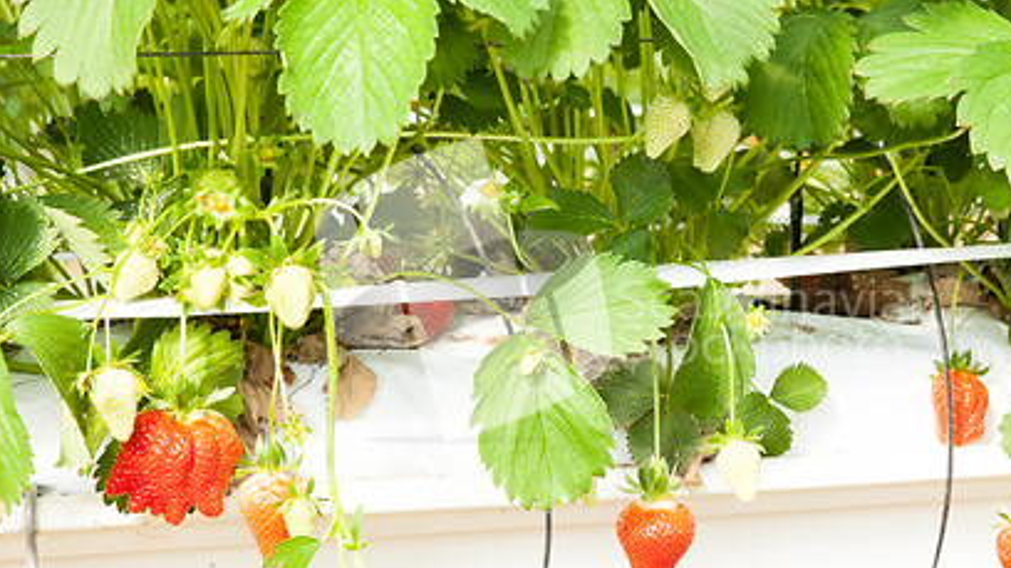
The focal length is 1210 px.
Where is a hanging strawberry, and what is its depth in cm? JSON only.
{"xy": [655, 529], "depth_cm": 50.2}
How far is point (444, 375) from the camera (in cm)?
56.6
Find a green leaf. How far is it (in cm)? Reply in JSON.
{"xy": [355, 48], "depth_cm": 42.2}
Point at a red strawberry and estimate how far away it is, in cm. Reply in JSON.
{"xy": [154, 467], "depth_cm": 46.0}
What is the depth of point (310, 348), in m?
0.57
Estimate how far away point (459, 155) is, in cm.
57.8
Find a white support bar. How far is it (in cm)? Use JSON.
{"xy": [536, 281], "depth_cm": 53.9}
